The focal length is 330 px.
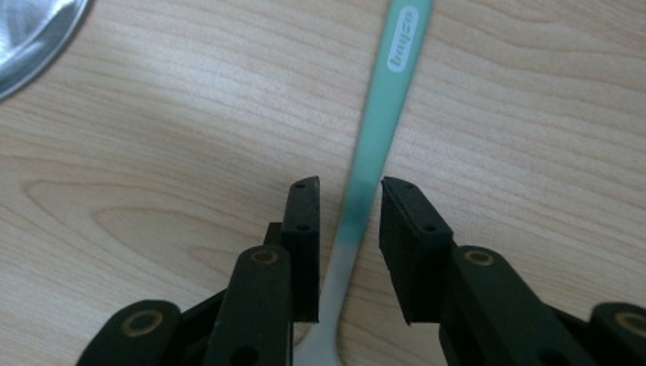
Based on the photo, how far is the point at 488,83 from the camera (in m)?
0.13

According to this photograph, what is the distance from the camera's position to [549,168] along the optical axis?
0.13m

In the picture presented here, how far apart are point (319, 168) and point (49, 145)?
10.5 cm

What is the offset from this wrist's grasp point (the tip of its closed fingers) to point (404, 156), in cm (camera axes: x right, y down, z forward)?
(2.3, -1.7, 1.7)

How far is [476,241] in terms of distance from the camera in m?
0.13

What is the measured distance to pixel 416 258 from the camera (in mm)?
75

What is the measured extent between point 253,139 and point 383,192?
5.8 centimetres

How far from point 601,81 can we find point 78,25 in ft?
0.67

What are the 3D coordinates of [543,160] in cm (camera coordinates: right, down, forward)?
(8.7, -0.9, 13.0)

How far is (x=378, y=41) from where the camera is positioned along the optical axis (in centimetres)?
12.7

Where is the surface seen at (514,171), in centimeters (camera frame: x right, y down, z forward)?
(7.6, -0.4, 13.0)

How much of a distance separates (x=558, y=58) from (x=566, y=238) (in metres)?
0.07

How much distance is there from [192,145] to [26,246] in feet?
0.25

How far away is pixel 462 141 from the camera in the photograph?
0.13 metres

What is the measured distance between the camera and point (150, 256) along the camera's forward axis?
0.13 m

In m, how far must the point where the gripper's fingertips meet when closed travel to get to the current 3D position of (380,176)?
0.02

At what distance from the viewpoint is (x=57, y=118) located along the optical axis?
0.417 feet

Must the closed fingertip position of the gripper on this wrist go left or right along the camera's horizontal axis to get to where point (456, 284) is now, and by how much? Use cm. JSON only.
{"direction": "right", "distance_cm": 1.9}

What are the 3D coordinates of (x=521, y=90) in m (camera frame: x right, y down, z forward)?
(0.078, -0.036, 0.129)

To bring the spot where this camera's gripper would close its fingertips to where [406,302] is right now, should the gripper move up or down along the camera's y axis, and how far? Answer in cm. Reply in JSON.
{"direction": "down", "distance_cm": 2.3}

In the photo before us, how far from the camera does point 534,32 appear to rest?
0.419ft

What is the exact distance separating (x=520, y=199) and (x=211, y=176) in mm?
122
